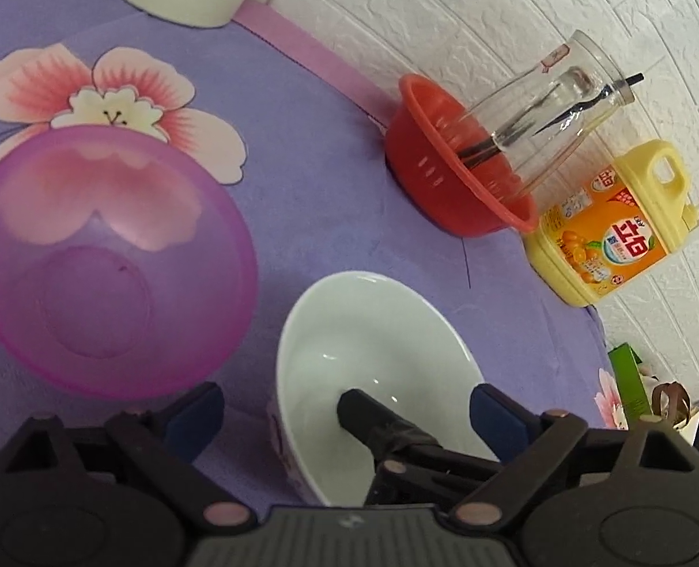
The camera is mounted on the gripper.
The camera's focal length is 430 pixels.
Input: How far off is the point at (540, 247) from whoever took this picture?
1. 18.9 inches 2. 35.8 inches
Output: 1. 18.9 inches
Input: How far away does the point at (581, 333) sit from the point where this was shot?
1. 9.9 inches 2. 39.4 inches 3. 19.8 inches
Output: 3. 19.8 inches
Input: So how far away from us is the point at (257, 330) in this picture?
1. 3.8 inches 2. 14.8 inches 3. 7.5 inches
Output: 3. 7.5 inches
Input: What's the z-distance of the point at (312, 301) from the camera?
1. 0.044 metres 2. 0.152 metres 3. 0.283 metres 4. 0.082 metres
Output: 2. 0.152 metres
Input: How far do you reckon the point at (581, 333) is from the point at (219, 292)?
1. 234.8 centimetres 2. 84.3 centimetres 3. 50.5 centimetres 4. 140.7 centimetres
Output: 3. 50.5 centimetres
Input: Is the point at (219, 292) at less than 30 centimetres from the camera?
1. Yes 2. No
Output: 1. Yes
